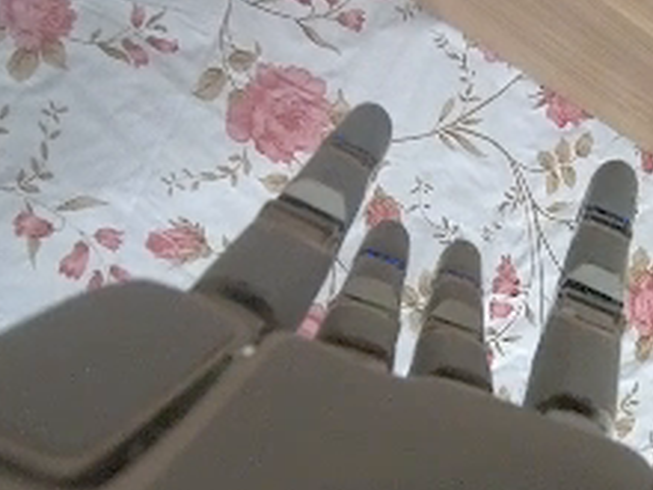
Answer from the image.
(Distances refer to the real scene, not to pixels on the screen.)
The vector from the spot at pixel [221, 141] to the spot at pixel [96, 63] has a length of 106 mm.
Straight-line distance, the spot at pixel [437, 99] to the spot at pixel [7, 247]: 356 mm.
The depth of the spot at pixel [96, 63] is 602 mm.
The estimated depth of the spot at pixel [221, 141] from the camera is 602 mm.
